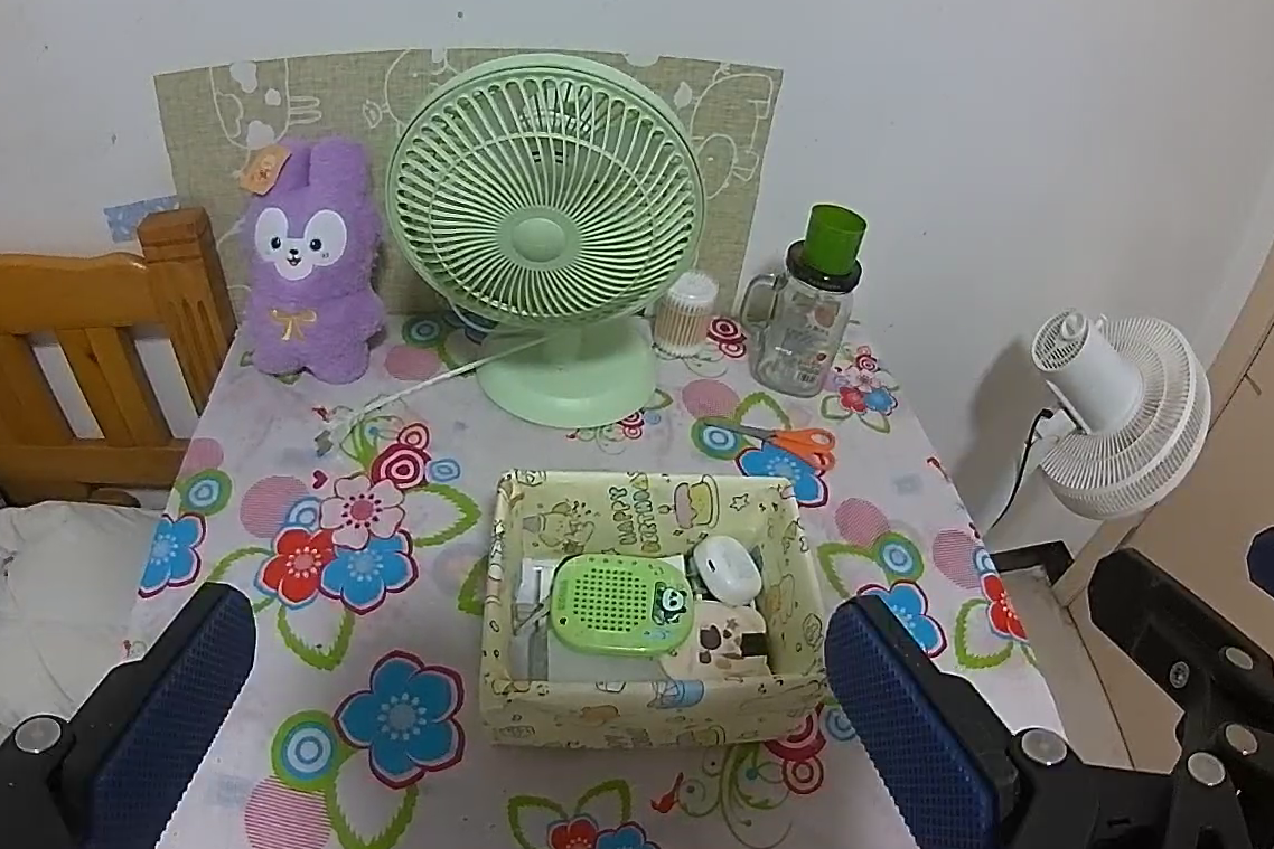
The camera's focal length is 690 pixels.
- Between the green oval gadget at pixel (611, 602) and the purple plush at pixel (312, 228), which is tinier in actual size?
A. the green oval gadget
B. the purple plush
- A
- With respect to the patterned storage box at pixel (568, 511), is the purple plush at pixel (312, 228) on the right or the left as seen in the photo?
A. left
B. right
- A
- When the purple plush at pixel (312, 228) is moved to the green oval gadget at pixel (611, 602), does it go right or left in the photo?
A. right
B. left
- A
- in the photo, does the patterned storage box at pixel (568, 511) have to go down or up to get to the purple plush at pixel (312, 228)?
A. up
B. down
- A
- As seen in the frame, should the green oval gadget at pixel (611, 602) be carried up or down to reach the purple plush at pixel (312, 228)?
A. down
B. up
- B
